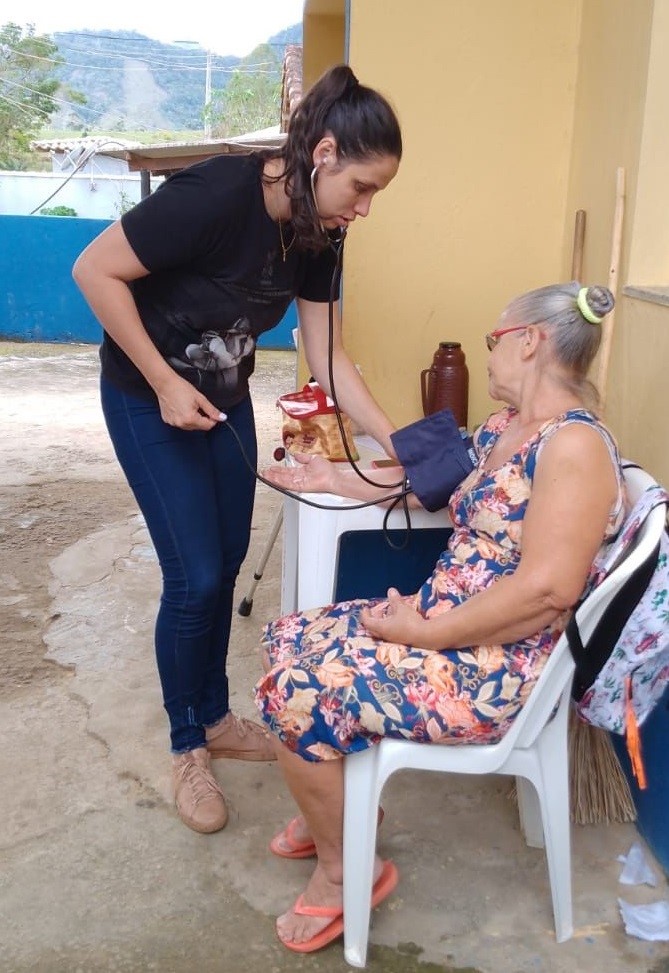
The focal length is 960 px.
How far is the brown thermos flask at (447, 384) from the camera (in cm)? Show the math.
Edges: (459, 342), (459, 426)
Real span ≈ 24.8 cm
Span in pixels = 426 − 342 = 84 px
Depth = focal length × real span ÷ span in pixels = 960 × 24.8 ÷ 84 = 283.4 cm
